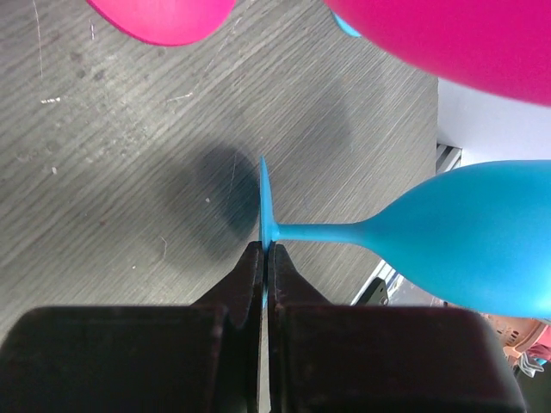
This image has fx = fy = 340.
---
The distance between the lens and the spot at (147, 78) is 13.0 cm.
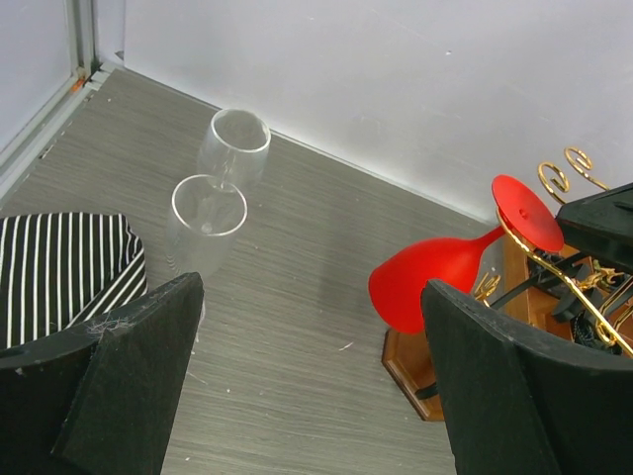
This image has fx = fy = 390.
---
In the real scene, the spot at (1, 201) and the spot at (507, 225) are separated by 51.1 cm, point to point.
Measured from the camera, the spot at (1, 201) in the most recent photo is 42.3 cm away.
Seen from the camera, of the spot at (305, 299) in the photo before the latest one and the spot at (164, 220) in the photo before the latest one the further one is the spot at (164, 220) in the photo before the latest one.
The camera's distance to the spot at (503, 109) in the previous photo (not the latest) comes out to 36.3 cm.
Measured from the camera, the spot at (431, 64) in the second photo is 55.3 cm away.
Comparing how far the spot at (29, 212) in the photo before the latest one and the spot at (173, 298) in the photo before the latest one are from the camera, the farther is the spot at (173, 298) in the photo before the latest one.
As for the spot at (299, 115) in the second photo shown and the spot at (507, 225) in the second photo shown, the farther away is the spot at (299, 115) in the second photo shown.
